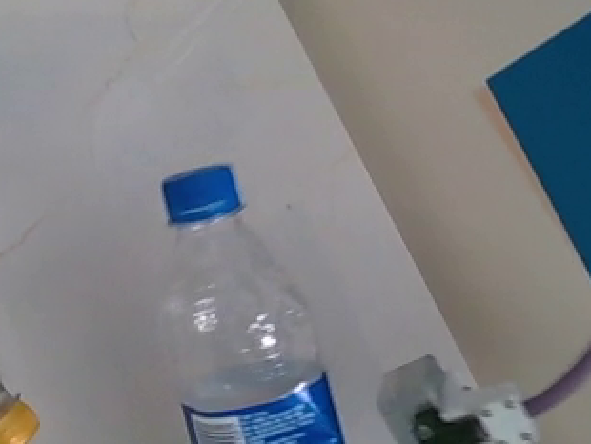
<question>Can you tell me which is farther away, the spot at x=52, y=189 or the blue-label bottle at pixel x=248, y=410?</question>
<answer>The spot at x=52, y=189.</answer>
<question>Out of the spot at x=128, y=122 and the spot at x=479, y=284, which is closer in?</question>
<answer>The spot at x=128, y=122.</answer>
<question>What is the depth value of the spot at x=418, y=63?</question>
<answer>78.4 centimeters.</answer>
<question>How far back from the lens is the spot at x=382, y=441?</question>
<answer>59.3 centimeters.</answer>
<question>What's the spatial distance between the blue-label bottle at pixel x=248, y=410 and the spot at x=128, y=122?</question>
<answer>30.7 centimeters.</answer>
